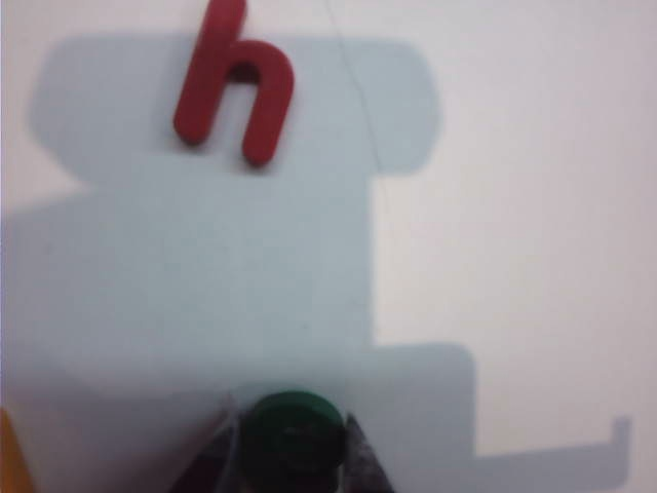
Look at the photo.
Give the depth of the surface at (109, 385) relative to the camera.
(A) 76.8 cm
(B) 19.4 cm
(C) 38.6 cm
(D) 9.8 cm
D
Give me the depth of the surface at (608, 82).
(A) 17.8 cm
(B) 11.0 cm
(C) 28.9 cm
B
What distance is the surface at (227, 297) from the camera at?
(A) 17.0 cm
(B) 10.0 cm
B
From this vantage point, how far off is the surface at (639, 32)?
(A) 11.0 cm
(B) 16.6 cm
A
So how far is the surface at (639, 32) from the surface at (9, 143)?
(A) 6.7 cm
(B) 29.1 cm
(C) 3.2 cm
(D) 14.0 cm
D
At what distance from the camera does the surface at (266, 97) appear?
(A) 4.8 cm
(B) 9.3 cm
B
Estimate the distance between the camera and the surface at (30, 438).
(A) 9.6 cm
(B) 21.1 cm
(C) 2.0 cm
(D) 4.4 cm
A
